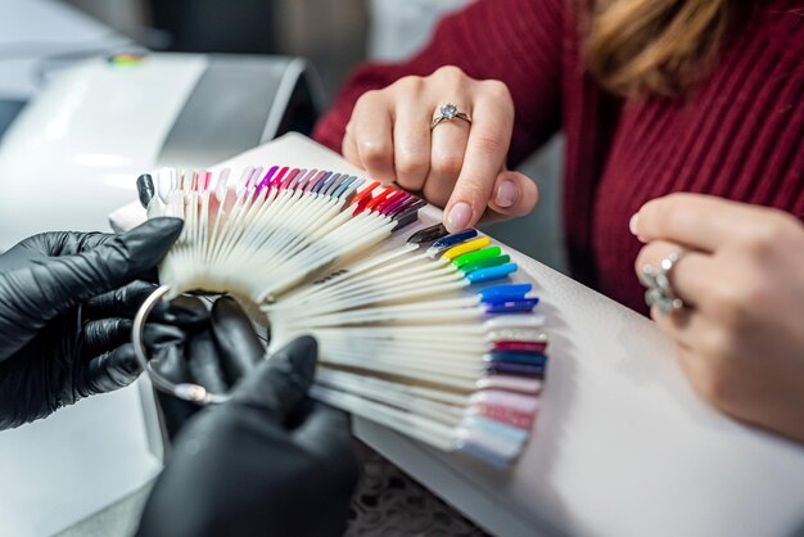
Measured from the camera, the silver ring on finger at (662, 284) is 525 mm away.
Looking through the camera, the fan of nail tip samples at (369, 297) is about 547 mm away.
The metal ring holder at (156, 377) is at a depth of 518 mm.
